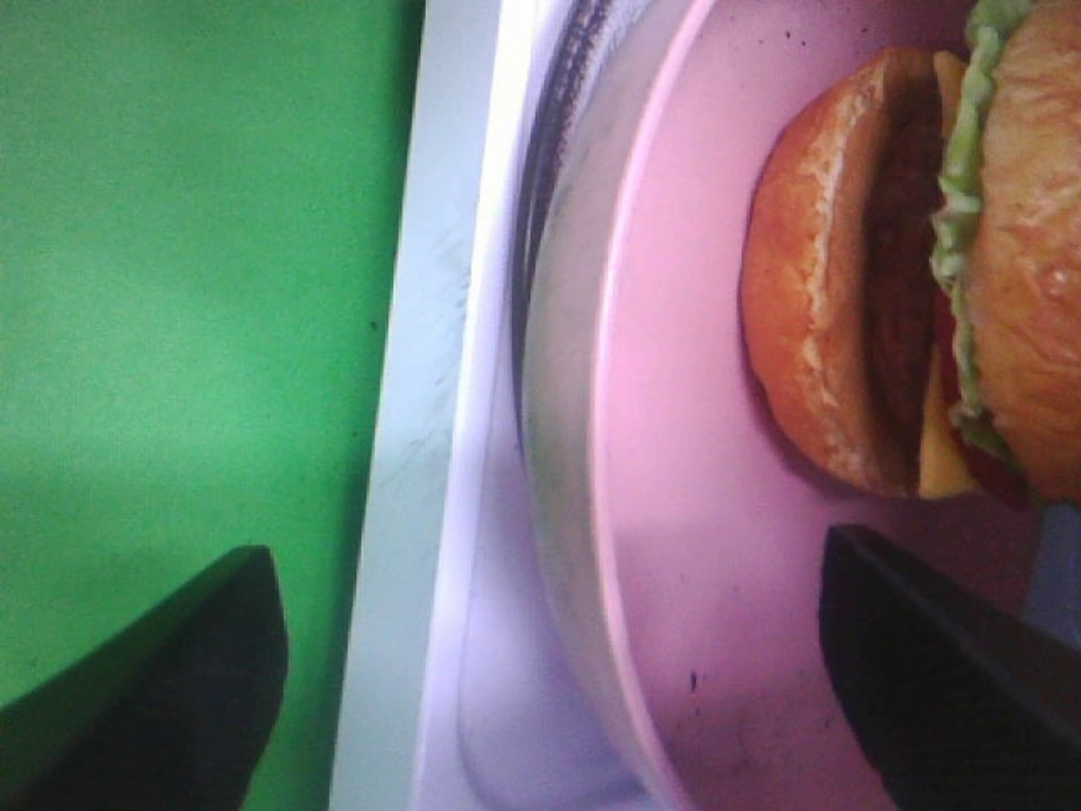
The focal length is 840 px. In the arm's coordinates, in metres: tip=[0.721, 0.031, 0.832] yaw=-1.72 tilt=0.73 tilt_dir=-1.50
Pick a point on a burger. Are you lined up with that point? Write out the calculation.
Burger: at (909, 279)
Going straight down, the gripper lands at: (274, 454)
Offset right in the image ≈ 0.102 m
Offset up in the image ≈ 0.039 m
Image right, in the arm's axes = (cos(yaw), sin(yaw)) = (cos(-1.72), sin(-1.72)) = (-0.149, -0.989)
Image up, in the arm's axes = (-sin(yaw), cos(yaw)) = (0.989, -0.149)
Move = offset right * image right + offset up * image up = 0.102 * (-0.149, -0.989) + 0.039 * (0.989, -0.149) = (0.023, -0.107) m
New position = tip + move = (0.721, 0.031) + (0.023, -0.107) = (0.744, -0.076) m
Distance to move = sqrt(0.023^2 + (-0.107)^2) = 0.109 m
Lined up (within 0.02 m)? 0.109 >= 0.02, so no
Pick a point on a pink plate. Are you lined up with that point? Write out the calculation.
Pink plate: at (681, 516)
Going straight down, the gripper lands at: (274, 454)
Offset right in the image ≈ 0.067 m
Offset up in the image ≈ -0.014 m
Image right, in the arm's axes = (cos(yaw), sin(yaw)) = (cos(-1.72), sin(-1.72)) = (-0.149, -0.989)
Image up, in the arm's axes = (-sin(yaw), cos(yaw)) = (0.989, -0.149)
Move = offset right * image right + offset up * image up = 0.067 * (-0.149, -0.989) + (-0.014) * (0.989, -0.149) = (-0.024, -0.064) m
New position = tip + move = (0.721, 0.031) + (-0.024, -0.064) = (0.697, -0.033) m
Distance to move = sqrt((-0.024)^2 + (-0.064)^2) = 0.068 m
Lined up (within 0.02 m)? 0.068 >= 0.02, so no
